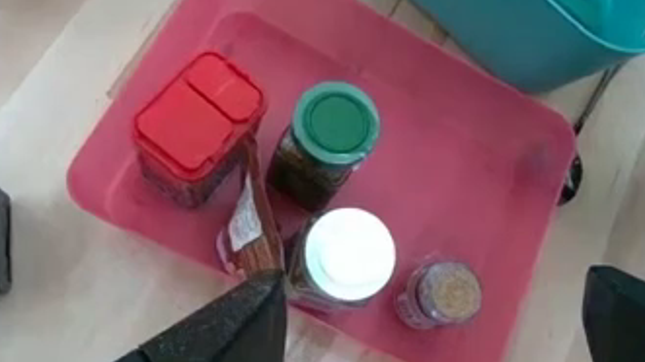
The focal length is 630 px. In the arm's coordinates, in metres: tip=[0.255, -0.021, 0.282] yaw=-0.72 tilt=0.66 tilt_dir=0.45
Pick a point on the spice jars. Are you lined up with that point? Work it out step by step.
Spice jars: pixel (336, 137)
Going straight down, the gripper lands at: (263, 330)
Error right in the image ≈ 0.022 m
Error up in the image ≈ 0.091 m
Image right, in the arm's axes = (cos(yaw), sin(yaw)) = (cos(-0.72), sin(-0.72)) = (0.752, -0.659)
Image up, in the arm's axes = (-sin(yaw), cos(yaw)) = (0.659, 0.752)
Move = error right × image right + error up × image up = 0.022 × (0.752, -0.659) + 0.091 × (0.659, 0.752) = (0.077, 0.054) m
Target = tip + move = (0.255, -0.021) + (0.077, 0.054) = (0.332, 0.033) m
Distance to move = √(0.077² + 0.054²) = 0.094 m
Lined up (within 0.02 m)? 0.094 ≥ 0.02, so no
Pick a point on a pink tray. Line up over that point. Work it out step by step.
Pink tray: pixel (511, 146)
Going straight down, the gripper lands at: (263, 330)
Error right in the image ≈ 0.168 m
Error up in the image ≈ 0.127 m
Image right, in the arm's axes = (cos(yaw), sin(yaw)) = (cos(-0.72), sin(-0.72)) = (0.752, -0.659)
Image up, in the arm's axes = (-sin(yaw), cos(yaw)) = (0.659, 0.752)
Move = error right × image right + error up × image up = 0.168 × (0.752, -0.659) + 0.127 × (0.659, 0.752) = (0.210, -0.015) m
Target = tip + move = (0.255, -0.021) + (0.210, -0.015) = (0.465, -0.036) m
Distance to move = √(0.210² + (-0.015)²) = 0.211 m
Lined up already (within 0.02 m)? 0.211 ≥ 0.02, so no
